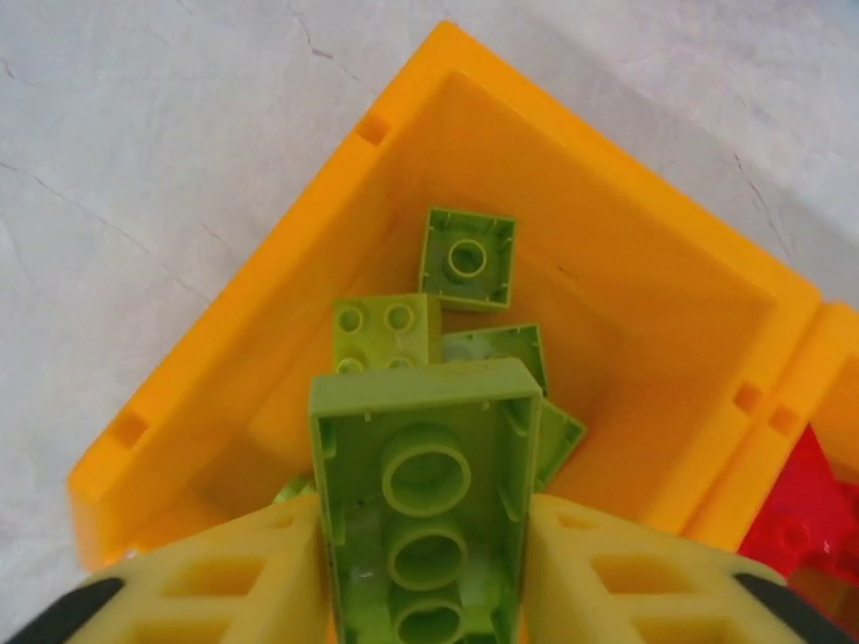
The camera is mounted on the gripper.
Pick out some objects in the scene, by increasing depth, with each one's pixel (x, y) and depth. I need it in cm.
orange plastic bin: [694, 360]; 14.6 cm
red toy brick: [807, 517]; 16.8 cm

